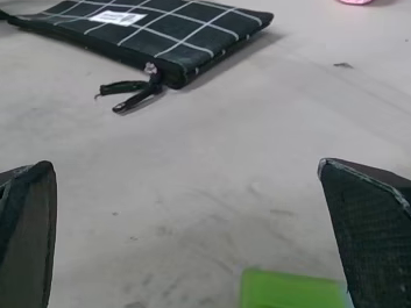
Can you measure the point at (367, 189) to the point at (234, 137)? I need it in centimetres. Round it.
Straight line: 20 cm.
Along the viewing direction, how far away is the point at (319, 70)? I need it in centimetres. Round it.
36 cm from the camera.
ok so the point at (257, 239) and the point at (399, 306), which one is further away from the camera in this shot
That's the point at (257, 239).
